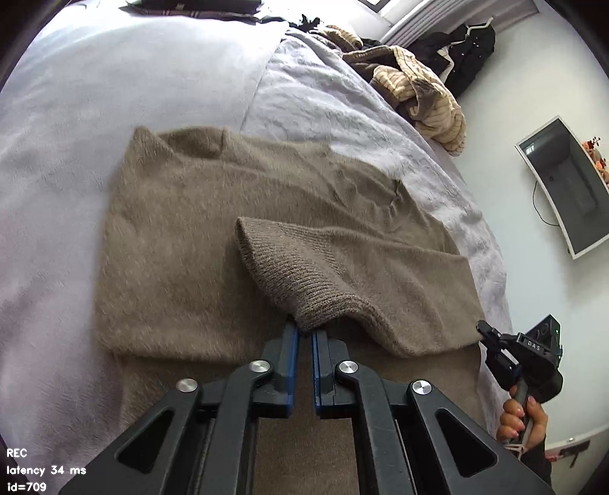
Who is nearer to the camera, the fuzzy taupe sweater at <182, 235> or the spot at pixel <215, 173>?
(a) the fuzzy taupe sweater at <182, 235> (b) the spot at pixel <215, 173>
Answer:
a
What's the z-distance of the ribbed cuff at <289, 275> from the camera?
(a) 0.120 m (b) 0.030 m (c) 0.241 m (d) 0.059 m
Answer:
a
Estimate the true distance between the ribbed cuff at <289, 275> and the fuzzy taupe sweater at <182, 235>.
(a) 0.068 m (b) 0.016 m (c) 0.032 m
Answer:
a
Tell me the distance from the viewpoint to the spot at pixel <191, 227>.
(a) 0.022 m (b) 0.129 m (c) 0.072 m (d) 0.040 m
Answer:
b
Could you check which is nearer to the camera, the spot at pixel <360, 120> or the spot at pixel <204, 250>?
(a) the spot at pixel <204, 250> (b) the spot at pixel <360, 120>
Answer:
a
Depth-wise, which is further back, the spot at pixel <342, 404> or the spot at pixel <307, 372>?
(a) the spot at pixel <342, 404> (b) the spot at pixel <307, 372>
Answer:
b
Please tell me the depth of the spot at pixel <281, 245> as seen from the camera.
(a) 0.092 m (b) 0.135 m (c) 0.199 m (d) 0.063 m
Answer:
b
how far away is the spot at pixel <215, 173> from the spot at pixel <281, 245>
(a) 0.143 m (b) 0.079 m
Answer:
b
